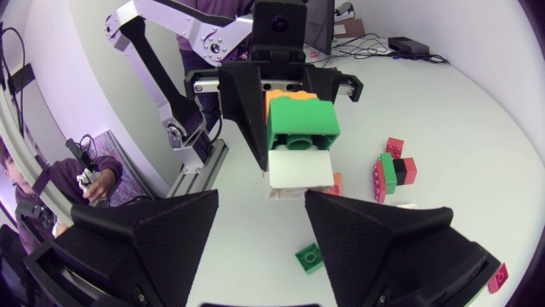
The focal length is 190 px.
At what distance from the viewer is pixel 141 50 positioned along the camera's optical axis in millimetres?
275

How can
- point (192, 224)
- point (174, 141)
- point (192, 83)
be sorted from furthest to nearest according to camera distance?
point (174, 141)
point (192, 83)
point (192, 224)

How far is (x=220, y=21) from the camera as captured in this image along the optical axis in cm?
21.1

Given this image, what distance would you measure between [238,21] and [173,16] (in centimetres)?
10.8

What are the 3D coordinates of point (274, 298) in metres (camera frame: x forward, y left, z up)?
(0.194, -0.012, -0.203)

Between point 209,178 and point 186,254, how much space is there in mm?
349

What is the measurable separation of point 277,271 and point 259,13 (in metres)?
0.299

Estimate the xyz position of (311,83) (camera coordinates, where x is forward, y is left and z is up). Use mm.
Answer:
(130, -32, 43)

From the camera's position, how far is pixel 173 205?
0.233 ft

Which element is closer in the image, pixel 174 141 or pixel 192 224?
pixel 192 224

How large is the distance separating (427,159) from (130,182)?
1774mm

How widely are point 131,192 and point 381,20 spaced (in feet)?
8.338

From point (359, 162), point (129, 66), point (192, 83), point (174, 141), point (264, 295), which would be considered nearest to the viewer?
point (192, 83)

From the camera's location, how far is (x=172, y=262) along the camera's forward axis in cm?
6.3

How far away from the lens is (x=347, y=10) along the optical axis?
37.12 inches

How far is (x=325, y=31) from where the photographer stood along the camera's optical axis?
27.15 inches

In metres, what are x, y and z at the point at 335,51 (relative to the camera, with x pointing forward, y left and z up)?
(0.931, -0.388, 0.507)

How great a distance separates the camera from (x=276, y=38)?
15.2cm

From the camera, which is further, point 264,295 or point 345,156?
point 345,156

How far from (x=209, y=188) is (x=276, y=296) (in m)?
0.266

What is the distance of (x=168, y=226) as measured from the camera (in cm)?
6.1

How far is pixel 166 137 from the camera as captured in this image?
1378 millimetres

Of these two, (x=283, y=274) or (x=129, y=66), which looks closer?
(x=283, y=274)
